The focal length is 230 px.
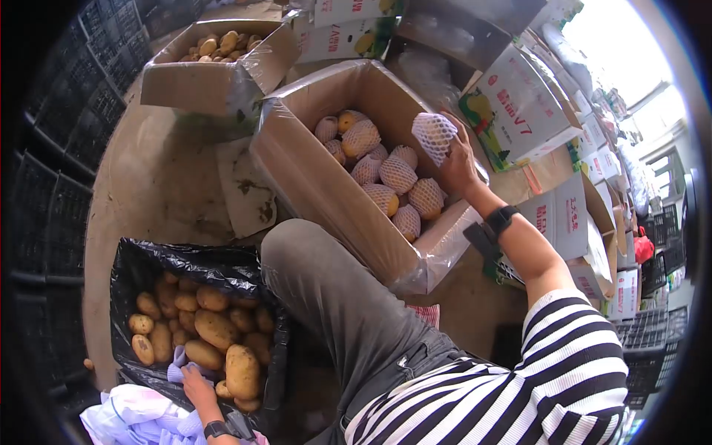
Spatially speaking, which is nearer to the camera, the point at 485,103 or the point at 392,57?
the point at 485,103

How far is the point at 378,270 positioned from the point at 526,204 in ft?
2.255

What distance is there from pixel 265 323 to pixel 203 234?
39.6cm

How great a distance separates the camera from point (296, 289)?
336 mm

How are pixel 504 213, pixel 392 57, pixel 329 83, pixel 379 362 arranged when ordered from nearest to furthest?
pixel 504 213 < pixel 379 362 < pixel 329 83 < pixel 392 57

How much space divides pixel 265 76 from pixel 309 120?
0.199 meters

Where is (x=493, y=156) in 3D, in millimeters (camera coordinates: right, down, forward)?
(680, -345, 904)

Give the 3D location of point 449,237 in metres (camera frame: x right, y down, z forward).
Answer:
(0.194, 0.017, 0.429)

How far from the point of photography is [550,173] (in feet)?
3.423

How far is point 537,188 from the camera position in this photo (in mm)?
990

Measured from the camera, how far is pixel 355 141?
575mm

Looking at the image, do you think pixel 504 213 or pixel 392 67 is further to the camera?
pixel 392 67

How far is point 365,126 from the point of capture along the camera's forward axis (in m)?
0.560

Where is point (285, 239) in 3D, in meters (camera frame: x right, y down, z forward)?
(-0.100, 0.016, 0.331)

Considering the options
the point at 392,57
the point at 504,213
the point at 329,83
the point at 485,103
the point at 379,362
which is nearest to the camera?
the point at 504,213

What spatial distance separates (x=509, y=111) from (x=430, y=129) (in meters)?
0.717

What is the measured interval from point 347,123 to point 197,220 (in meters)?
0.593

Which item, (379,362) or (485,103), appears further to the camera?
(485,103)

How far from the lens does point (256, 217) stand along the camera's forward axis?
687 millimetres

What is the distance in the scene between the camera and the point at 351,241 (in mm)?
443

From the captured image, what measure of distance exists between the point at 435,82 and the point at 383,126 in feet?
1.326

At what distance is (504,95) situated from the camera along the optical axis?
0.703 metres

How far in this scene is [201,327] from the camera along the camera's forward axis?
39.0 cm
